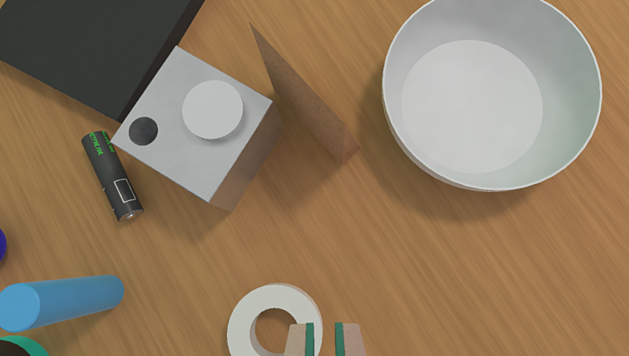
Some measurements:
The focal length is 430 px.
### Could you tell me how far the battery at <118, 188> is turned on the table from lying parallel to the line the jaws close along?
approximately 62 deg

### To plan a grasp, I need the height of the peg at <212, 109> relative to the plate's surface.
approximately 0.7 cm

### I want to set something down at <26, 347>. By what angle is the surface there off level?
approximately 89 deg

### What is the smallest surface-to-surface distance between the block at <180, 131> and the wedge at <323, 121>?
approximately 1.3 cm

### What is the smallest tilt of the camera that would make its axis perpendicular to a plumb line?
approximately 80 deg

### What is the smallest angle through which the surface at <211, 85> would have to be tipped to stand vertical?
approximately 90 deg

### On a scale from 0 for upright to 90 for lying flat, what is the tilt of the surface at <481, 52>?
approximately 90 deg

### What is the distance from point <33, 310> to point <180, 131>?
approximately 11.9 cm

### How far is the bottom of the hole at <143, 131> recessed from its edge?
approximately 2.8 cm

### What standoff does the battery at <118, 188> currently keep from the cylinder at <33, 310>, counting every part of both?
approximately 3.7 cm

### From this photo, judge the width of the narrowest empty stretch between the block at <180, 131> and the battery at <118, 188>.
approximately 1.7 cm

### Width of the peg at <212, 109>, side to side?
approximately 3.6 cm

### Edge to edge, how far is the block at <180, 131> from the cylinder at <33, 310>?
approximately 8.0 cm

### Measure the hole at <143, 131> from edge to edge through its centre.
approximately 1.8 cm

